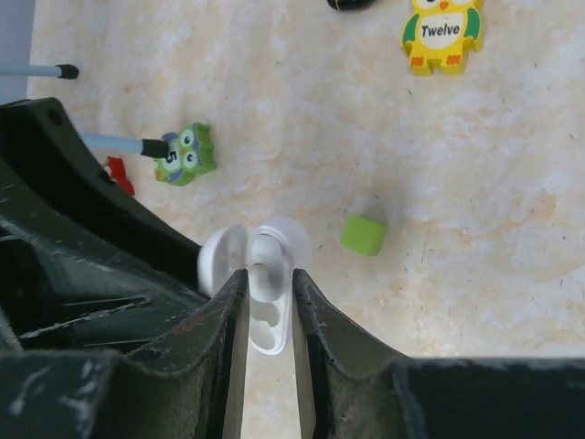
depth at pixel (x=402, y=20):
12.4 in
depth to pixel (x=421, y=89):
12.0 in
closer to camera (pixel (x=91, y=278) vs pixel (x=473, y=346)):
pixel (x=91, y=278)
